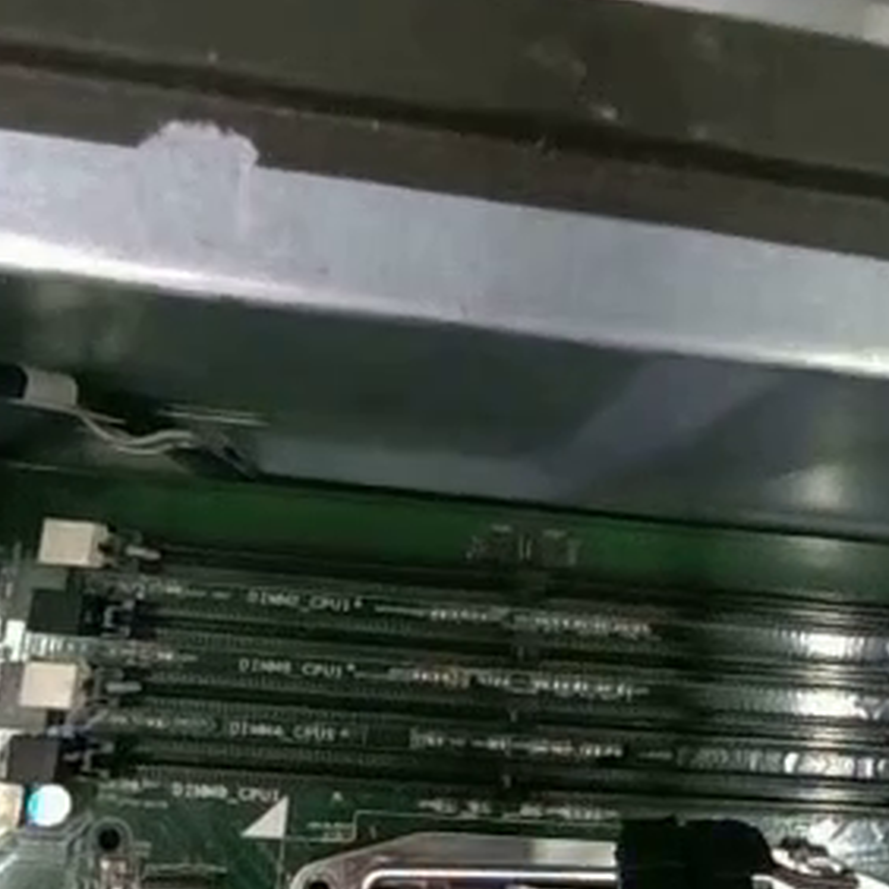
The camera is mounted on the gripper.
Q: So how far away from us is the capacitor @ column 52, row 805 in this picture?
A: I'd say 18.1 cm.
